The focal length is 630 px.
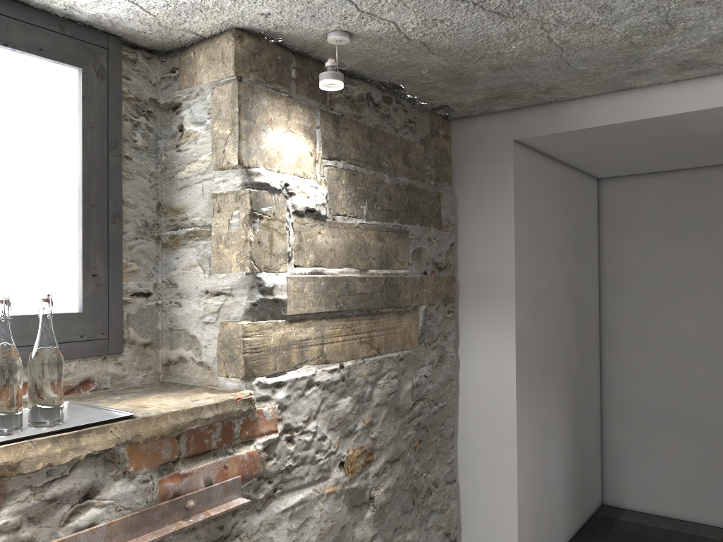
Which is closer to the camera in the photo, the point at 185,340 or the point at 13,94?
the point at 13,94

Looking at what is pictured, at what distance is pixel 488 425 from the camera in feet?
9.31

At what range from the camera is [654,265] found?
3698mm

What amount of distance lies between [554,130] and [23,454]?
228cm

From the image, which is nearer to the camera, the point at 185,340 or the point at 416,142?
the point at 185,340

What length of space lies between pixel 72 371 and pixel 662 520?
3.34 metres

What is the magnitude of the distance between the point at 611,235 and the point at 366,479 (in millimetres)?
2375

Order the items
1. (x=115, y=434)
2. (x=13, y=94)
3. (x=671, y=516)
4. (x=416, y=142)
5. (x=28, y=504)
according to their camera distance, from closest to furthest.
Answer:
(x=28, y=504) < (x=115, y=434) < (x=13, y=94) < (x=416, y=142) < (x=671, y=516)

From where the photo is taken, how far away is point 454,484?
287cm

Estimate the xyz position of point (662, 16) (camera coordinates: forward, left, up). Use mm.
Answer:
(1807, -869, 734)

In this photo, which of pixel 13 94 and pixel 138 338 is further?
pixel 138 338

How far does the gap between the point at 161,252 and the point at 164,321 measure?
224mm

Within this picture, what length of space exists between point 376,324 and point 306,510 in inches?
28.1

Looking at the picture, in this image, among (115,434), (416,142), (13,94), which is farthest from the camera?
(416,142)

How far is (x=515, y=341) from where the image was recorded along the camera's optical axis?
2.77 meters

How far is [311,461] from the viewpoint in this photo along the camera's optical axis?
2.05 m

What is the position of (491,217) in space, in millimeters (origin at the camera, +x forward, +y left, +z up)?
(2838, -587, 242)

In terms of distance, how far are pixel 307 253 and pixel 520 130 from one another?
1257mm

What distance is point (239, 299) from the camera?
1.87 metres

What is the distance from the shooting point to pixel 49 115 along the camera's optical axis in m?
1.76

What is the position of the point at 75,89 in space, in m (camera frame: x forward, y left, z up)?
(1.82, 0.83, 0.53)

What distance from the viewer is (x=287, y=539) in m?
1.95

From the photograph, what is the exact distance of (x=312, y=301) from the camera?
206 centimetres
